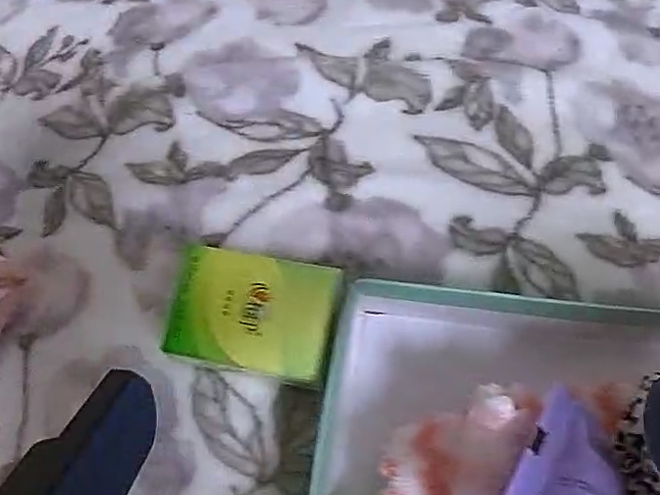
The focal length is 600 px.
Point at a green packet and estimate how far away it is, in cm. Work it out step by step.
Location: (259, 314)
Endpoints: (240, 369), (264, 255)
Apparent size = √((264 - 240)² + (369 - 255)²) = 116 px
Physical size ≈ 4.5 cm
Distance from the camera = focal length × physical size / apparent size = 600 × 4.5 / 116 = 23.3 cm
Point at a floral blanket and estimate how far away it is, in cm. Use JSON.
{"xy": [423, 102], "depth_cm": 30.2}
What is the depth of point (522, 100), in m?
0.31
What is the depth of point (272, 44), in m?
0.32
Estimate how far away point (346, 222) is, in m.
0.27
